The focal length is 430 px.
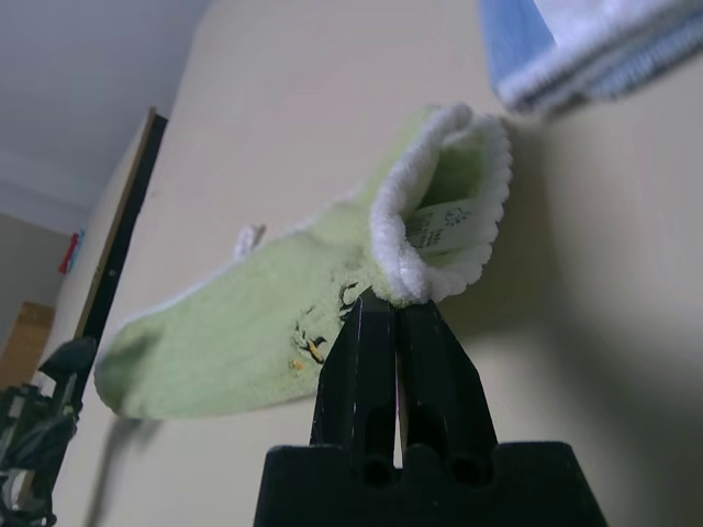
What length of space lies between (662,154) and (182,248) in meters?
0.443

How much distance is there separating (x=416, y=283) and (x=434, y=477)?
2.05 inches

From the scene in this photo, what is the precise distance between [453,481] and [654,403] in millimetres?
69

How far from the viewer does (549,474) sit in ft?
0.198

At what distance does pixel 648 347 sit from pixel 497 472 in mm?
68

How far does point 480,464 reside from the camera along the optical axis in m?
0.064

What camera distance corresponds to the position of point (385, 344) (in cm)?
9.2

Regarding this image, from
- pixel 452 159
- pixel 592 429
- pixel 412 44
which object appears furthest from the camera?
pixel 412 44

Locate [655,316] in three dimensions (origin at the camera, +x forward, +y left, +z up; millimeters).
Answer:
(105, -75, -12)

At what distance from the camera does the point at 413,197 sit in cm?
13.3

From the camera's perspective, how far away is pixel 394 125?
21.7cm

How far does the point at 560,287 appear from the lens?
12.7cm

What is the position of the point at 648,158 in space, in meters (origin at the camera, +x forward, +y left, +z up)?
(0.119, -0.084, 0.030)

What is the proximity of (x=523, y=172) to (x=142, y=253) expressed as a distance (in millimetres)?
632

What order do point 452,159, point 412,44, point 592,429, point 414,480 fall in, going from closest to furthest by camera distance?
point 414,480
point 592,429
point 452,159
point 412,44

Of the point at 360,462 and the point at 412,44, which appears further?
the point at 412,44

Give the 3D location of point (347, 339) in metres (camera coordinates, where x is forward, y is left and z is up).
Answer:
(0.098, 0.000, -0.017)

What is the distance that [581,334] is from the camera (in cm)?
11.7

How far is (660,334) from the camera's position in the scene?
103mm

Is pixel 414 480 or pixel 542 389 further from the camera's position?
pixel 542 389

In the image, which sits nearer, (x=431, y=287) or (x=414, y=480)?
(x=414, y=480)

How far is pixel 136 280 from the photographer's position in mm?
620

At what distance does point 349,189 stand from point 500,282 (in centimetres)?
10.8
